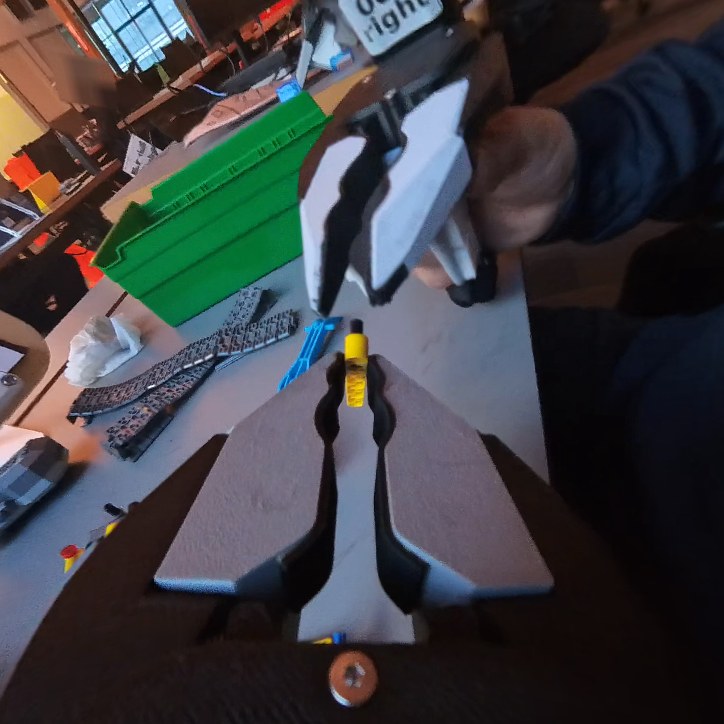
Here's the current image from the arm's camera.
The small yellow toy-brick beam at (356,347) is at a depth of 13.6 cm.
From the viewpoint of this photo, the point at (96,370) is 47.1 cm away.
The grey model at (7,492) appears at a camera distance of 31.0 cm.
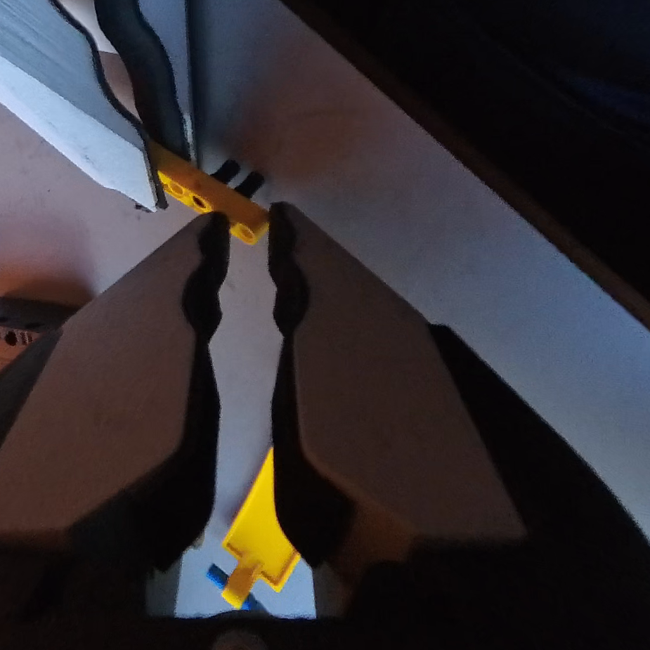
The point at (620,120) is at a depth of 17.6 cm.
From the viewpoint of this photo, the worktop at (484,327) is 14.9 cm away.
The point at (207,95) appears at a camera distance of 15.3 cm.
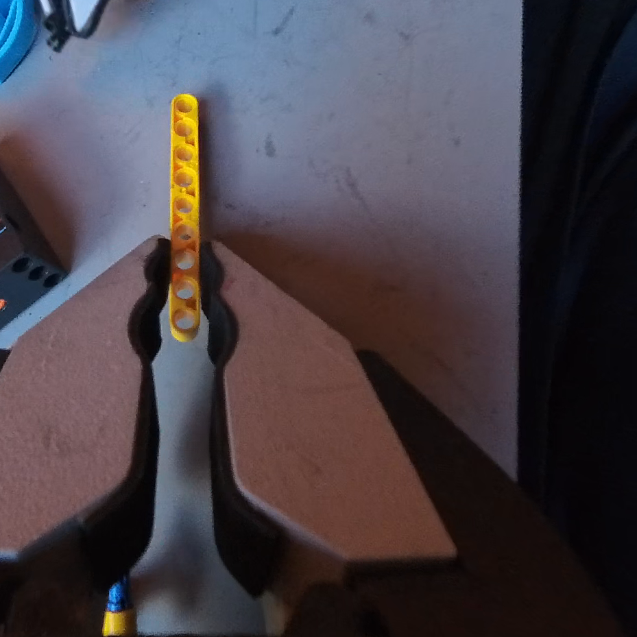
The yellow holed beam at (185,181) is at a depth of 14.9 cm.
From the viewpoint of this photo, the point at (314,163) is 15.6 cm away.
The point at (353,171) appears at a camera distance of 15.5 cm.
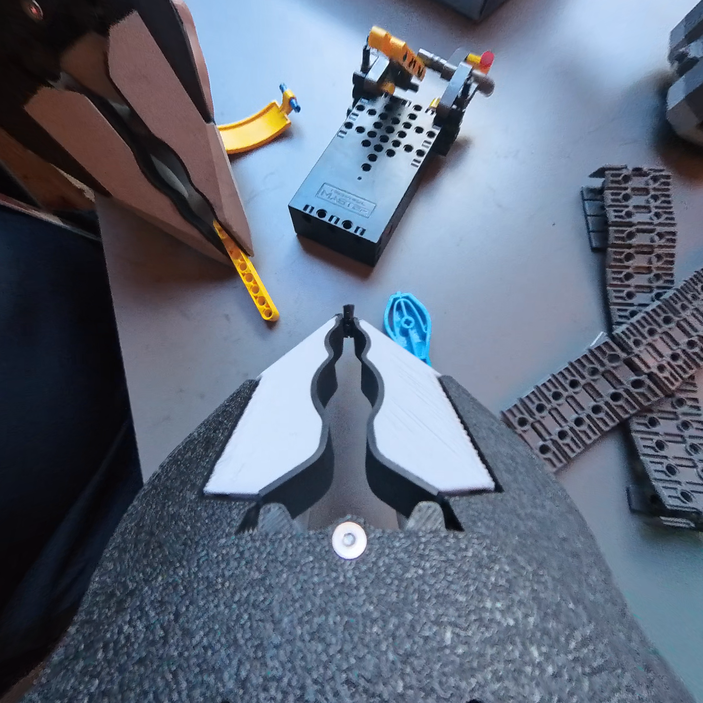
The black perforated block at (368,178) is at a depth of 17.2 cm.
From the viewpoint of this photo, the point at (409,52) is 16.6 cm away.
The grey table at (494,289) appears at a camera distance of 18.1 cm.
